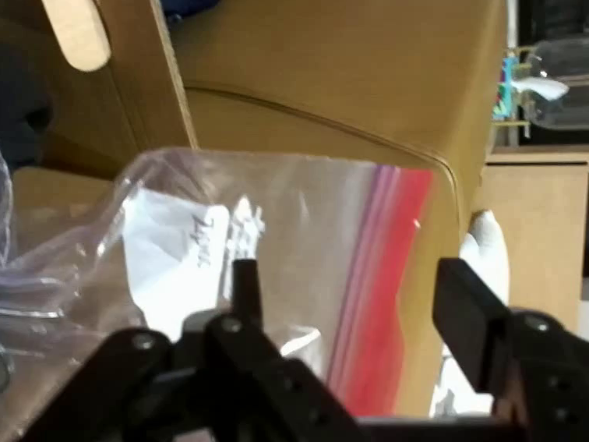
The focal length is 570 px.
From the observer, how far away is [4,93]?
313mm

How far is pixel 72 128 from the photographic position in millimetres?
408

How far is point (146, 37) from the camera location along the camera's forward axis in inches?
12.59

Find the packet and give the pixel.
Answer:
(285,182)

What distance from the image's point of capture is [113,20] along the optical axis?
1.061 ft

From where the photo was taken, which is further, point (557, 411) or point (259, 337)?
point (259, 337)

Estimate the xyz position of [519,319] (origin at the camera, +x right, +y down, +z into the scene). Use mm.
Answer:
(50, 22, 132)

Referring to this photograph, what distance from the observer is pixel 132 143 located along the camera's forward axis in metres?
0.393

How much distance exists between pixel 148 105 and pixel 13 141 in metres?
0.084

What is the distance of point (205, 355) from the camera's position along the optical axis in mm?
118

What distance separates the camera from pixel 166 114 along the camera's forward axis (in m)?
0.358

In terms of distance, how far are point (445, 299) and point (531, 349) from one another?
0.176ft

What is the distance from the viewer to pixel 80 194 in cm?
41.1

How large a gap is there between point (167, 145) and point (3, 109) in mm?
103

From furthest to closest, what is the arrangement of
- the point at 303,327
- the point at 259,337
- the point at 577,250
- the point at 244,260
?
the point at 577,250, the point at 303,327, the point at 244,260, the point at 259,337

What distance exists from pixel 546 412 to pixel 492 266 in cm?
175.2

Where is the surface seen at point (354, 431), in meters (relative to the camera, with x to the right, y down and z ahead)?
(0.009, 0.031, 0.084)

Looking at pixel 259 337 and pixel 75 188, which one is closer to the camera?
pixel 259 337
